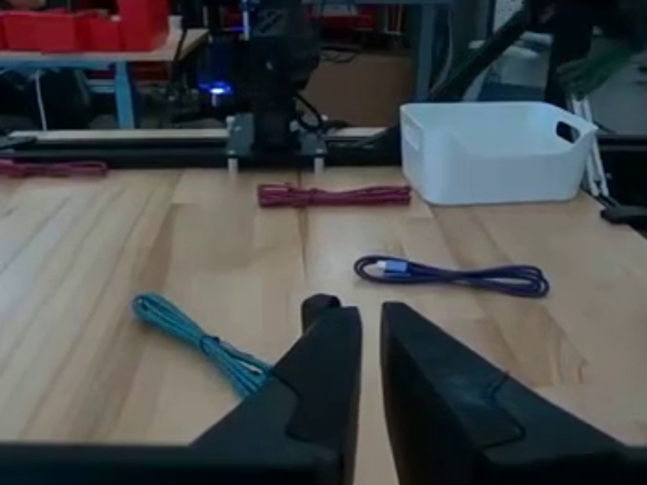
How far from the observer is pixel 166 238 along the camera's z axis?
1.873ft

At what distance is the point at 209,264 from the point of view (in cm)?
52.4

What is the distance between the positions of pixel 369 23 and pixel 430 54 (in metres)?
0.33

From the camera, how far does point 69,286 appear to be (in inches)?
19.06

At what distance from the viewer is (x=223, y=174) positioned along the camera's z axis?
74.0 cm

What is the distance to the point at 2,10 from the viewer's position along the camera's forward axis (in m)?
2.21

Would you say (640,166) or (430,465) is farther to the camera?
(640,166)

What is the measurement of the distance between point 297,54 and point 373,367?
0.44 m

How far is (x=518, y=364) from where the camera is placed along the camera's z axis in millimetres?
397

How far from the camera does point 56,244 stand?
55.6 centimetres

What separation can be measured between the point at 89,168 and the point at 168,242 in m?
0.24

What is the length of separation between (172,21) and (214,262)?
7.498 ft

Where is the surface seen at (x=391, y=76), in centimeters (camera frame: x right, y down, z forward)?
(25.4, -62.0, 221.3)

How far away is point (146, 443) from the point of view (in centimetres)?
33.0

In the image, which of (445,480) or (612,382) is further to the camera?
(612,382)

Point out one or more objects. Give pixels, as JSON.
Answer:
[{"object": "white plastic bin", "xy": [496, 148]}]

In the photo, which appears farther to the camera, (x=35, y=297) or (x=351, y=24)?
(x=351, y=24)

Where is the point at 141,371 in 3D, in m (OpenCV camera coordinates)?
(-0.118, 0.083, 0.385)
